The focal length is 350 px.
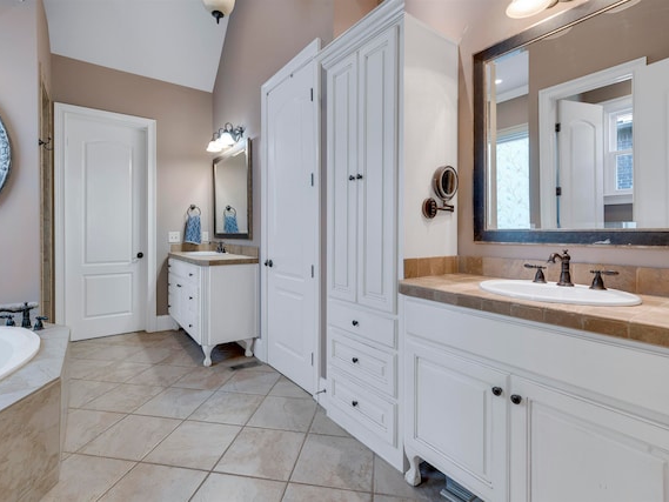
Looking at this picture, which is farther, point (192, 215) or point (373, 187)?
point (192, 215)

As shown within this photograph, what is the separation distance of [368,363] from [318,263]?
29.5 inches

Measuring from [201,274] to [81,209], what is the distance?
1.70 meters

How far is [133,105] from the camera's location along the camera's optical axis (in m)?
3.69

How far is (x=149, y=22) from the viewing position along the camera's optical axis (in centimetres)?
346

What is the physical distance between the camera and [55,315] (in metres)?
3.30

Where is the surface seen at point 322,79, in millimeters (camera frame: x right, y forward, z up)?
(-77, 2238, 1104)

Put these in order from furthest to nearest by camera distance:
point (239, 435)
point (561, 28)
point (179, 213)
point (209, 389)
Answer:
point (179, 213), point (209, 389), point (239, 435), point (561, 28)

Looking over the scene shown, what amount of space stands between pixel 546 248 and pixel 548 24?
3.18 feet

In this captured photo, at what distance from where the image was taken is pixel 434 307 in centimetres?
138

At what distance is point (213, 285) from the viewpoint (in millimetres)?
2798

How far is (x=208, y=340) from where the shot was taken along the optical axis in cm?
279

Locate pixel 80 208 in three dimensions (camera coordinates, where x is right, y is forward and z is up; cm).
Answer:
(-254, 346, 42)

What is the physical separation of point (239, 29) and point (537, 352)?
3770 mm

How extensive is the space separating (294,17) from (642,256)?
8.33ft

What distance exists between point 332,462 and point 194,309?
1835 millimetres

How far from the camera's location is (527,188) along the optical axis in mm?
1644

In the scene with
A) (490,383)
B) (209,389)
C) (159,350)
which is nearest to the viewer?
(490,383)

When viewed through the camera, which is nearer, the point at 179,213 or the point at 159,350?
the point at 159,350

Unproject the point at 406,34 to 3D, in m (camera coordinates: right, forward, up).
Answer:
(0.32, 1.56, 0.97)

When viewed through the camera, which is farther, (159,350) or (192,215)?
(192,215)

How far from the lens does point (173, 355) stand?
121 inches

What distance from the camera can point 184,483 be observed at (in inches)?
59.6
